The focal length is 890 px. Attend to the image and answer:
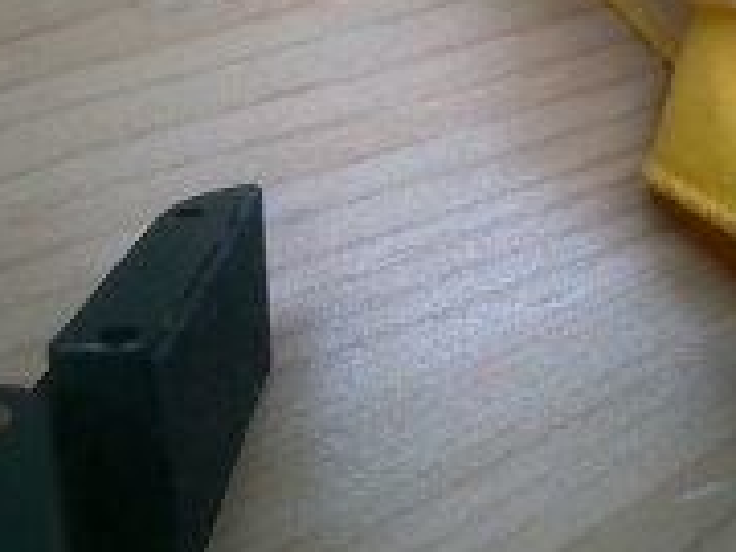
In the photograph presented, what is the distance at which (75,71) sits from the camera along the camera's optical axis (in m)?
0.132

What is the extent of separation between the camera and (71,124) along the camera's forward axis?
0.420 ft

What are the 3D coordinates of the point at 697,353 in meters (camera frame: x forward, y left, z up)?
(0.110, -0.042, -0.010)

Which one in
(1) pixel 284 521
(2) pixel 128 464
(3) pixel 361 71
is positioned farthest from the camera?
(3) pixel 361 71

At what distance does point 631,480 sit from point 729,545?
1.3 centimetres

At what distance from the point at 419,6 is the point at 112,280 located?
3.02 inches

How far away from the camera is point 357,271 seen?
0.117 meters

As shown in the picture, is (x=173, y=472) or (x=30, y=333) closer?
(x=173, y=472)

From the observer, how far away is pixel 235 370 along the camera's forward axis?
0.086m

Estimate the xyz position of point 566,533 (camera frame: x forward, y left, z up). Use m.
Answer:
(0.104, -0.023, -0.030)

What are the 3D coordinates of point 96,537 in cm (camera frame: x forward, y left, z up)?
(7.2, 2.1, -2.0)

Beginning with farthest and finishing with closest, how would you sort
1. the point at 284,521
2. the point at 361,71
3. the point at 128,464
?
the point at 361,71
the point at 284,521
the point at 128,464

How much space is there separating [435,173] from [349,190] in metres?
0.012

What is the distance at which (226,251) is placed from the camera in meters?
0.083

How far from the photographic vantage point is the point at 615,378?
110mm

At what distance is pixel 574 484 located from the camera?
106 millimetres

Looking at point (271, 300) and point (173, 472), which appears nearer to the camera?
point (173, 472)

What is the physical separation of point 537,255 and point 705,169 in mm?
24

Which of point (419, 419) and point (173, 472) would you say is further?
point (419, 419)

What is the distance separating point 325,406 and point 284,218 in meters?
0.026

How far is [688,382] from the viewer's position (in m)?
0.110

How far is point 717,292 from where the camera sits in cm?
11.3
